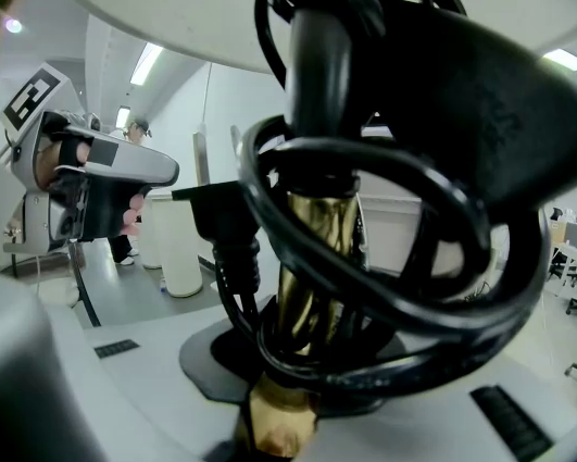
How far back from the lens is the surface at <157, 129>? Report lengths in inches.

Roughly 78.6 in

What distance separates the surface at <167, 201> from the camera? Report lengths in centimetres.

Roughly 92.7 cm

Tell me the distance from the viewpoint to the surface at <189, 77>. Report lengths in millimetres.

Roughly 1299 mm

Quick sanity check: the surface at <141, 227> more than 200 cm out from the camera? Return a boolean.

False

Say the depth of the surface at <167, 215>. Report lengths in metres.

Roughly 0.949 m

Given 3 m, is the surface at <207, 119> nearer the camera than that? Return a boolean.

True

